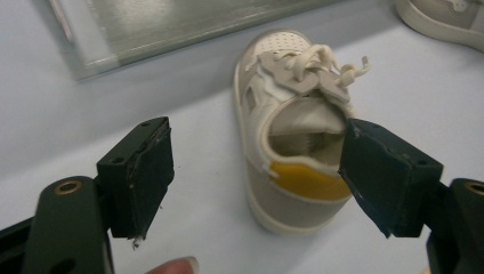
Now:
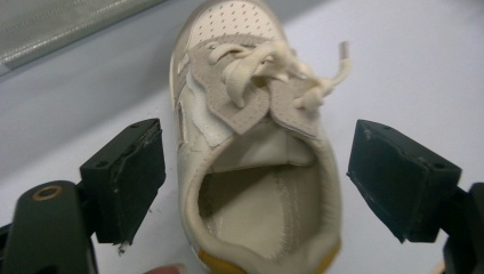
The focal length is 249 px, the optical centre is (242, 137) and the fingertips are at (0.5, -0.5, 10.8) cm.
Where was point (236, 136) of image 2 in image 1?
[297, 96]
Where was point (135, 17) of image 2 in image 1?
[207, 42]
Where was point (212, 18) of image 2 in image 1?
[270, 41]
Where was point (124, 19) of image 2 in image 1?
[200, 42]
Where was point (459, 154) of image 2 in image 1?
[459, 164]
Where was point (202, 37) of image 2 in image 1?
[264, 50]
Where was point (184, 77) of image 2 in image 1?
[253, 70]
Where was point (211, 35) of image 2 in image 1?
[271, 49]
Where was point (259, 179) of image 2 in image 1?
[300, 149]
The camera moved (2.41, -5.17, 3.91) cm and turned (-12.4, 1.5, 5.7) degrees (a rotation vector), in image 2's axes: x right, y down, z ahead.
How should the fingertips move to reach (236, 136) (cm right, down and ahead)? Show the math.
Same point in image 1: (297, 96)
Lens distortion: small
With the camera's turn undone = (297, 96) rotated by (12.4, -1.5, -5.7) degrees = (286, 33)
Shift in y = 33 − 136 = -103 px
Pixels from centre = 33 − 137 = -104 px
Depth = (focal length × move down − pixels from centre × move ahead) ÷ shift = (249 × (-5.17) − (-104) × 3.91) ÷ (-103) = (-1287.33 − (-406.64)) ÷ (-103) = -880.69 ÷ (-103) = 8.6 cm
Right of the camera = (x − centre x) × depth ÷ focal length = (236 − 242) × 8.6 ÷ 249 = -0.2 cm
Down from the camera = (y − centre y) × depth ÷ focal length = (136 − 137) × 8.6 ÷ 249 = 0.0 cm
Offset = (right, down, depth) − fingertips = (-0.2, 0.0, 8.6) − (0.5, -0.5, 10.8) = (-0.7, 0.5, -2.2) cm
Between the fingers? yes
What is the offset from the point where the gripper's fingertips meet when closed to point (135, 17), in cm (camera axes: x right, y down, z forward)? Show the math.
Same point in image 1: (207, 42)
Lens distortion: small
With the camera's turn undone = (207, 42) rotated by (12.4, -1.5, -5.7) degrees = (183, -22)
Shift in x = 183 − 135 = 48 px
Pixels from centre = 183 − 242 = -59 px
Depth = (focal length × move right − pixels from centre × move ahead) ÷ shift = (249 × 2.41 − (-59) × 3.91) ÷ 48 = (600.09 − (-230.69)) ÷ 48 = 830.78 ÷ 48 = 17.3 cm
Right of the camera = (x − centre x) × depth ÷ focal length = (135 − 242) × 17.3 ÷ 249 = -7.4 cm
Down from the camera = (y − centre y) × depth ÷ focal length = (17 − 137) × 17.3 ÷ 249 = -8.3 cm
Offset = (right, down, depth) − fingertips = (-7.4, -8.3, 17.3) − (0.5, -0.5, 10.8) = (-7.9, -7.8, 6.5) cm
Between the fingers? no
